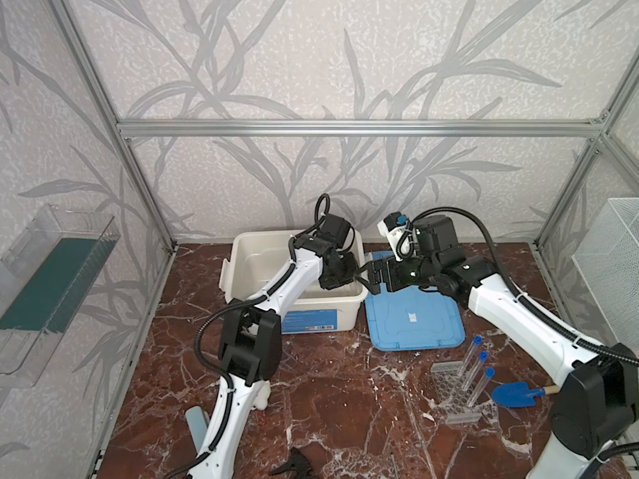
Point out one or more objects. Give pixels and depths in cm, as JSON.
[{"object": "clear test tube rack", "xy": [450, 397], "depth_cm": 91.6}]
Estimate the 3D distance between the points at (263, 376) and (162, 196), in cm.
74.8
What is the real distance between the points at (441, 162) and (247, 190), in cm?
55.4
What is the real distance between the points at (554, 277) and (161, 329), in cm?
116.3
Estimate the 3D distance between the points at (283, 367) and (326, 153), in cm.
57.1
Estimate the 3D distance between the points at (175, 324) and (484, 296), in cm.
80.9
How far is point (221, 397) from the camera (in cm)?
65.8
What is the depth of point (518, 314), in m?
0.540
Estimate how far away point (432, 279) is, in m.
0.653
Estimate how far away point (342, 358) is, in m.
0.982
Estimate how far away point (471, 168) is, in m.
1.088
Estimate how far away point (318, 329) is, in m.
1.003
